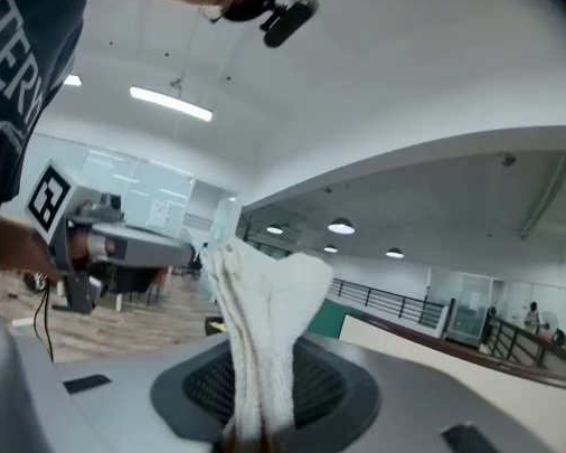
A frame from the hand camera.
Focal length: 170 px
Prompt: Less than 5 feet from the camera: is that where the spot at (x=177, y=320) is? Write 1 for yes and 0 for no.
Response: 0

Prompt: Depth reading at the spot at (x=191, y=276)? Answer in a sentence.
Response: As far as I can tell, the spot at (x=191, y=276) is 14.1 feet from the camera.

Prompt: is the spot at (x=298, y=262) further away than 0.2 feet from cam
Write 1 for yes and 0 for no.
Response: 1

Prompt: Tell me the distance between the camera and the spot at (x=169, y=226). Answer in a sentence.
Response: The distance between the camera and the spot at (x=169, y=226) comes out to 8.8 feet.

Prompt: Estimate the camera's range to the spot at (x=129, y=147). Answer in a sentence.
Response: The spot at (x=129, y=147) appears at a camera distance of 7.2 feet.

